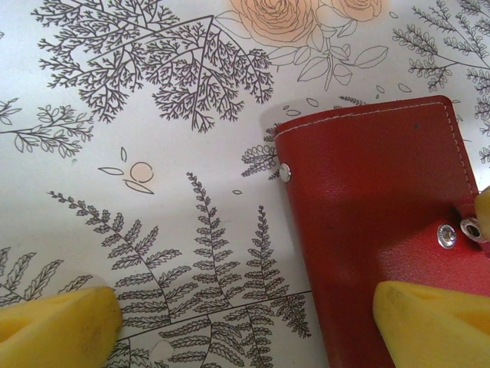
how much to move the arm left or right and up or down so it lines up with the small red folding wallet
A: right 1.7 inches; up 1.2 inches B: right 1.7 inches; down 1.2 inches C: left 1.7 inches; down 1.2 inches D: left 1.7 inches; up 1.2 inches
A: right 1.7 inches; up 1.2 inches
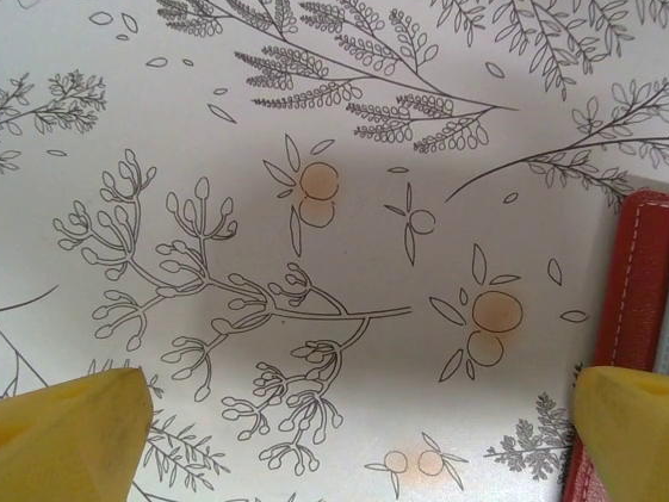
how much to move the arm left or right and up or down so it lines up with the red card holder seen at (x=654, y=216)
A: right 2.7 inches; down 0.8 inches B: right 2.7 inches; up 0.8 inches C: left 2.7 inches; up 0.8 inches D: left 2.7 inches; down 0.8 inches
B: right 2.7 inches; up 0.8 inches
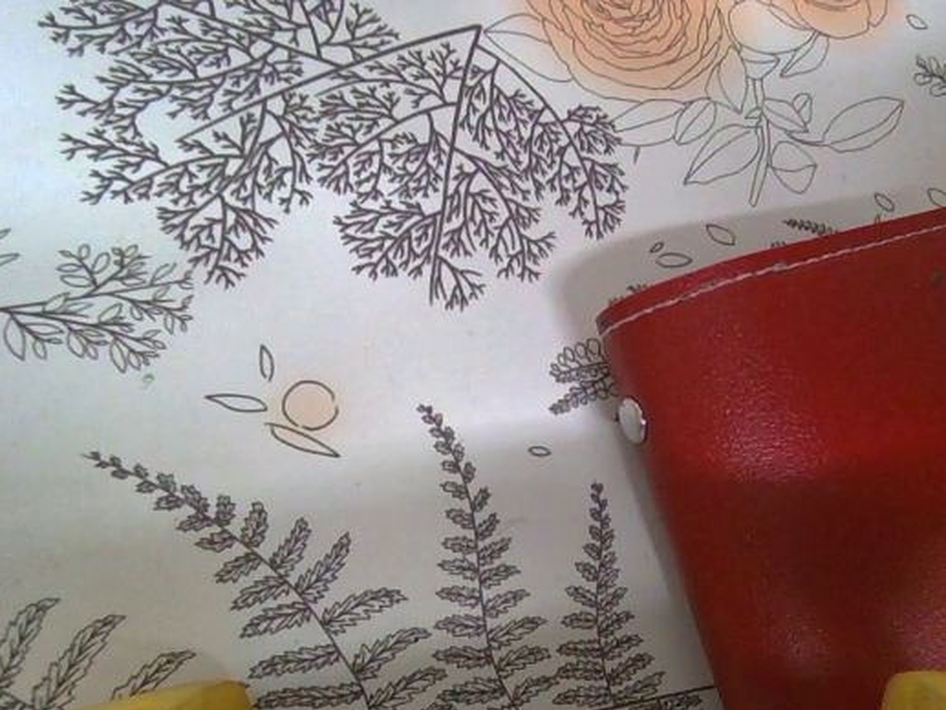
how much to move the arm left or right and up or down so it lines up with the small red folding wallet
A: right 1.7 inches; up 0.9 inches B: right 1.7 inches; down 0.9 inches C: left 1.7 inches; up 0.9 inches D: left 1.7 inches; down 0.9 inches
A: right 1.7 inches; up 0.9 inches
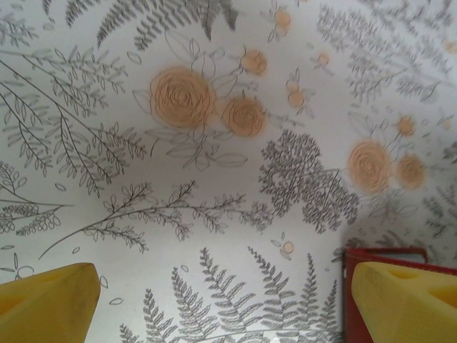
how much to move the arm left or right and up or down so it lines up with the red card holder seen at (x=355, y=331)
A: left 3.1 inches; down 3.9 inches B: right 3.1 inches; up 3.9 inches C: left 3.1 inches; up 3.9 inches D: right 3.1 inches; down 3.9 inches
D: right 3.1 inches; down 3.9 inches
